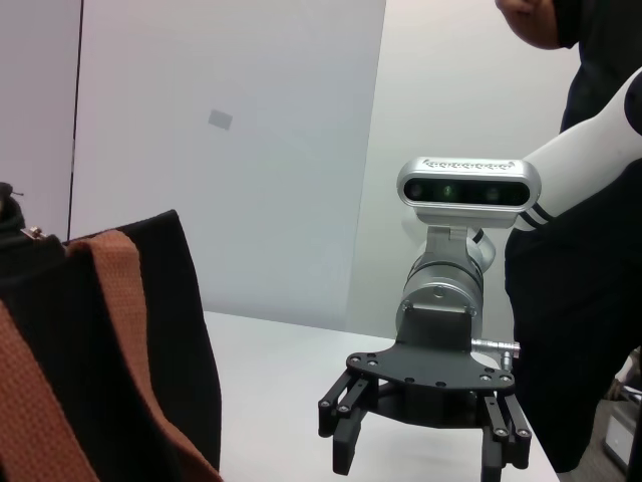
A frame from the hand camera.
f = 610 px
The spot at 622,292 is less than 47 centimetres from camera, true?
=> no
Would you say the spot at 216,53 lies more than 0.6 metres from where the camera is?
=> yes
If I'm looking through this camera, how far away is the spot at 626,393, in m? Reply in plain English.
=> The distance between the lens and the spot at 626,393 is 1.983 metres.
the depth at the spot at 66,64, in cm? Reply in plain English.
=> The range from the camera to the spot at 66,64 is 80.7 centimetres.
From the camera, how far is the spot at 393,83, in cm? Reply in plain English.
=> Measured from the camera, the spot at 393,83 is 164.7 centimetres away.
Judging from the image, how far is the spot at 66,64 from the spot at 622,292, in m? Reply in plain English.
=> As the crow flies, the spot at 66,64 to the spot at 622,292 is 0.822 metres.
